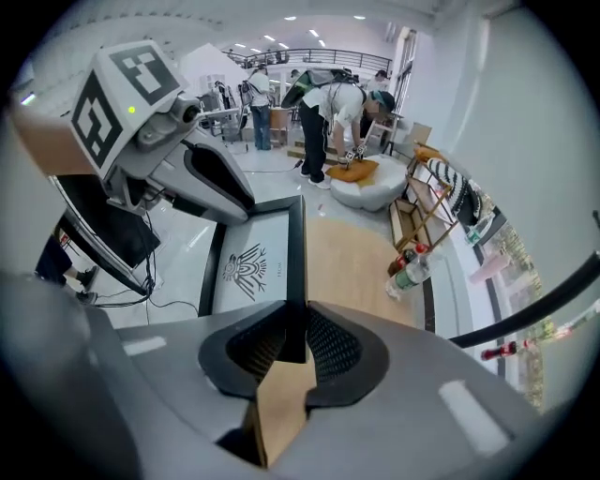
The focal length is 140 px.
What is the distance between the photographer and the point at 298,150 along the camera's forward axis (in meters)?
2.39

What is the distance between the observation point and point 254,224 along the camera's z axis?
147 millimetres

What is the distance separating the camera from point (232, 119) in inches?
107.68

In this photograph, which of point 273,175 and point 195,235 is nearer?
point 195,235

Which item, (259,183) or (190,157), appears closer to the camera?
(190,157)

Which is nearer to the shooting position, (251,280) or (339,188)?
(251,280)

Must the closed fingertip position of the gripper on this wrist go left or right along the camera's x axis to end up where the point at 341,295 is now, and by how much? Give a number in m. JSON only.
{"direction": "right", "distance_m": 0.141}

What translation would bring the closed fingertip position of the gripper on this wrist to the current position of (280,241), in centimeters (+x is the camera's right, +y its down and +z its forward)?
(-1.0, -4.8, 2.8)

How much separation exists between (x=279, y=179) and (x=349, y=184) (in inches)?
35.73

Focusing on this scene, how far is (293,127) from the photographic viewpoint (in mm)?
2975

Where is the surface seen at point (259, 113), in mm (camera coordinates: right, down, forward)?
(-707, -2200, 2034)

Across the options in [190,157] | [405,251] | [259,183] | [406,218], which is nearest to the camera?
[190,157]

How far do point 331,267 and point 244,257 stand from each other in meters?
0.39

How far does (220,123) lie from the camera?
2836 millimetres

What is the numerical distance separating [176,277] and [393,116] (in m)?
3.78

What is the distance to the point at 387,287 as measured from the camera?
0.42m

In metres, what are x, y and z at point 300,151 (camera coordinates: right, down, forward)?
(0.032, -1.549, 2.363)

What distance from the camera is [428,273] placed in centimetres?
28.8

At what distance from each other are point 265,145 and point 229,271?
310.6 centimetres

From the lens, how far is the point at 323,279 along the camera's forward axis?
1.469 feet

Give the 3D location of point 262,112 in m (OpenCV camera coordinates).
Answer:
(-0.635, -2.216, 2.011)

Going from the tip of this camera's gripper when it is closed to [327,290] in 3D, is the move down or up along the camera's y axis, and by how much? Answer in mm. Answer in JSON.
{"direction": "down", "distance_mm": 116}

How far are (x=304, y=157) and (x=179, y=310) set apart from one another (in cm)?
263.7

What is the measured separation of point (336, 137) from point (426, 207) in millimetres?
957

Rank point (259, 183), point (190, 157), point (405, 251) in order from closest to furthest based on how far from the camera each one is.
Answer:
1. point (190, 157)
2. point (405, 251)
3. point (259, 183)

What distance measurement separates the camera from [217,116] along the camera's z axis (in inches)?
102.96

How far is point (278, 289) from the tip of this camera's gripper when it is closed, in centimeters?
1.8
